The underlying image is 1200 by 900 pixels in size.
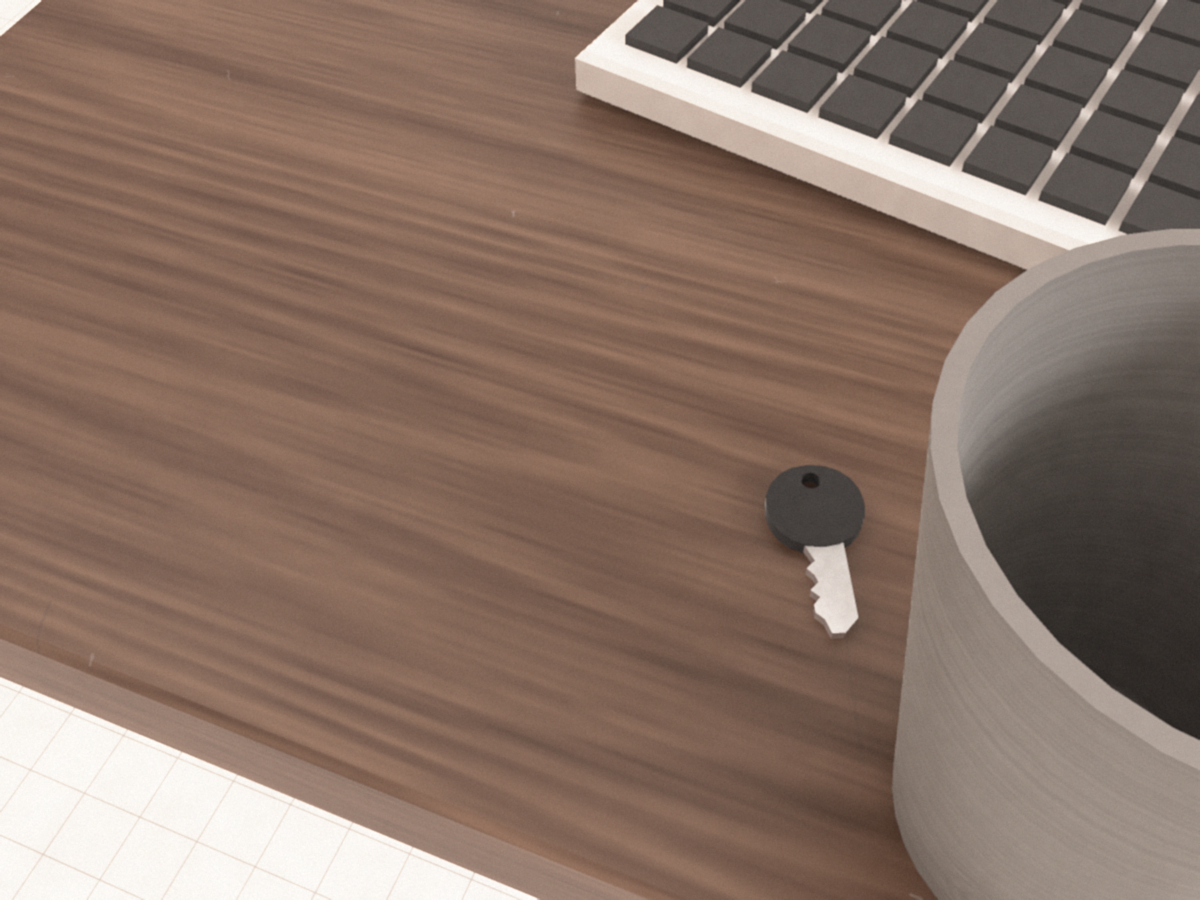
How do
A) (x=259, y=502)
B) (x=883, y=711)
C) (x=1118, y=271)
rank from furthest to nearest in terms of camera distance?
(x=259, y=502) > (x=883, y=711) > (x=1118, y=271)

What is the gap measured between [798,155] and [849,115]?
0.60 inches

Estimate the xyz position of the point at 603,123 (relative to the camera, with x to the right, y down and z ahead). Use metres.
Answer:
(0.001, -0.087, 0.328)

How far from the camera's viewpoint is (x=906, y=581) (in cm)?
24.2

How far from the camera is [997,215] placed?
0.28 m

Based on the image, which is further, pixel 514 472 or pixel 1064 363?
pixel 514 472

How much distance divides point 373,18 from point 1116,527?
25.9 cm

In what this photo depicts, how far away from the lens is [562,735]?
0.22 metres

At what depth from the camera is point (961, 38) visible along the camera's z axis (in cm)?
32.5

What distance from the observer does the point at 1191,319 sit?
0.550ft

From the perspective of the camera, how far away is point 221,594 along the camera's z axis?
243mm

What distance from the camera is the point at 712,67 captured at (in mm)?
314

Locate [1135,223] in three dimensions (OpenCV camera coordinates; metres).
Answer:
(0.120, -0.051, 0.277)

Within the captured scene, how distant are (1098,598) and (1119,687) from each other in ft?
0.07

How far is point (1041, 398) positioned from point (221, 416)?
174 millimetres

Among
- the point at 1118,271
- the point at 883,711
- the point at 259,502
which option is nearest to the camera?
the point at 1118,271

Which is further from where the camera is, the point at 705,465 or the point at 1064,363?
the point at 705,465

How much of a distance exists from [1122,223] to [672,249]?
102 mm

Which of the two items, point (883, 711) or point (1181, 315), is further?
point (883, 711)

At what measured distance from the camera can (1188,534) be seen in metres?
0.19

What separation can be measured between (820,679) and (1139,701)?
5.6 cm

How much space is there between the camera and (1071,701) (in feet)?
0.41

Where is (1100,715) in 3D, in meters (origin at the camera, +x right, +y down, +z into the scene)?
(0.049, 0.026, 0.121)
